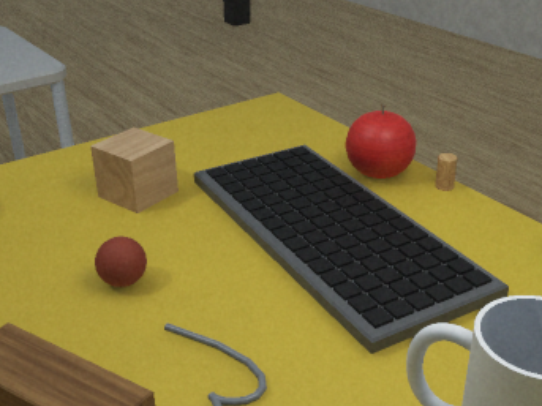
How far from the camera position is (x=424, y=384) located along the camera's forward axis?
1.409 feet

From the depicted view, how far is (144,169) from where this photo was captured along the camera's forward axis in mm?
682

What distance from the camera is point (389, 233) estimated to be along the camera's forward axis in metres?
0.622

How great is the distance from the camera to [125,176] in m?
0.679

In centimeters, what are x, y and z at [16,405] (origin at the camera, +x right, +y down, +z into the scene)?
(-15.1, 12.0, 44.4)

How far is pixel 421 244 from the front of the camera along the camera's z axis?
1.985 feet

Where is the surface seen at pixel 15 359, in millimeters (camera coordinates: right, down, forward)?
(-159, 98, 465)

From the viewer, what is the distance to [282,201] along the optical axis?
67.4cm

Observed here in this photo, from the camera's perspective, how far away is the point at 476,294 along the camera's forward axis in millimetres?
548

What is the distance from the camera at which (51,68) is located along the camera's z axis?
62.29 inches

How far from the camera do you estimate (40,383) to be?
446mm
